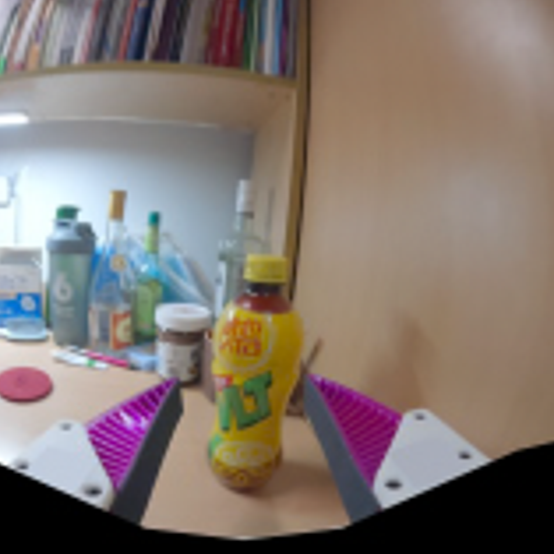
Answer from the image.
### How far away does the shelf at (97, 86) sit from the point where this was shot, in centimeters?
36.5 cm from the camera.

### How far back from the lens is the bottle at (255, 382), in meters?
I'd estimate 0.211 m.

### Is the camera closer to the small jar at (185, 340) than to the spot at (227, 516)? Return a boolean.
False

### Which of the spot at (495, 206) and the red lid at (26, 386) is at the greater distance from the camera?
The farther one is the red lid at (26, 386).

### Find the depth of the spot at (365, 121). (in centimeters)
Roughly 28.7 cm from the viewpoint.

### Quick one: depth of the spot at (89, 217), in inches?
26.8 in or so.

